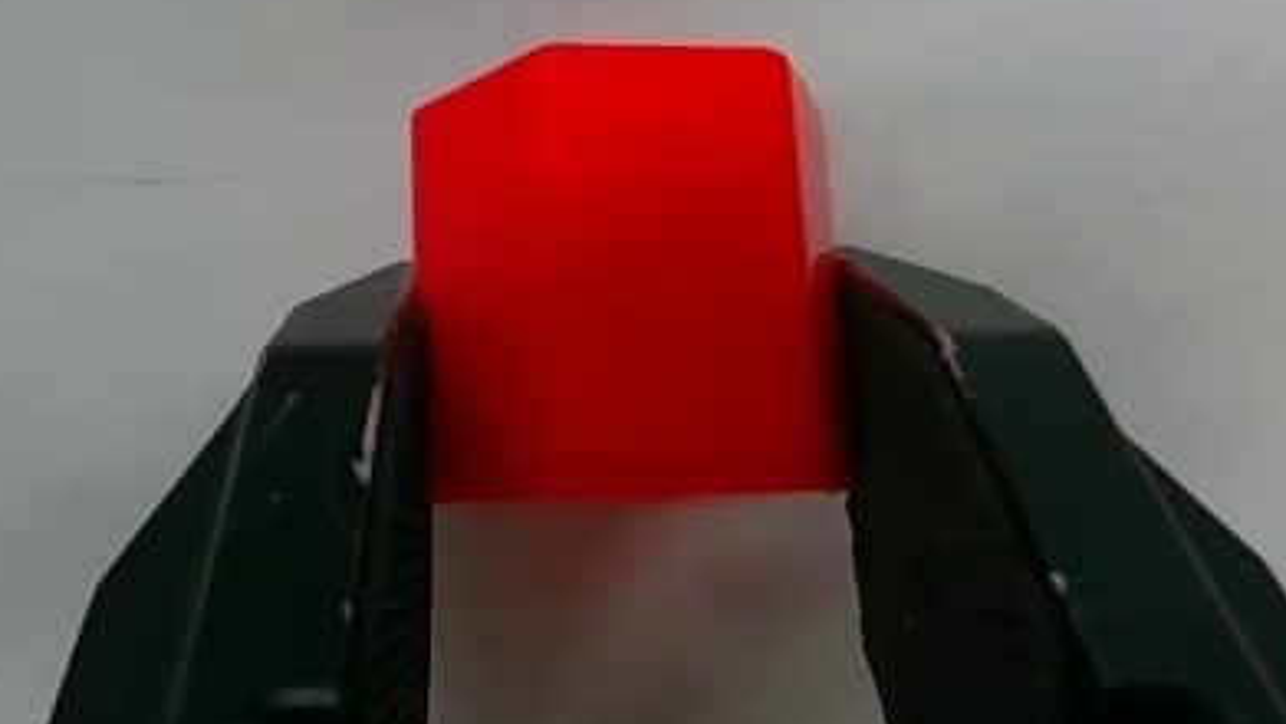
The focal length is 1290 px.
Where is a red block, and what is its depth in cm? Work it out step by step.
Position in the image: (623, 199)
Edge pixels: (612, 47), (637, 497)
Apparent size = sqrt((637 - 612)^2 + (497 - 47)^2) = 451 px
True size: about 3.0 cm
Depth = focal length * true size / apparent size = 1290 * 3.0 / 451 = 8.6 cm
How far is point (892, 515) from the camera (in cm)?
8.2
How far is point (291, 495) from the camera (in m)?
0.067
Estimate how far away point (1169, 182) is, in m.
0.115
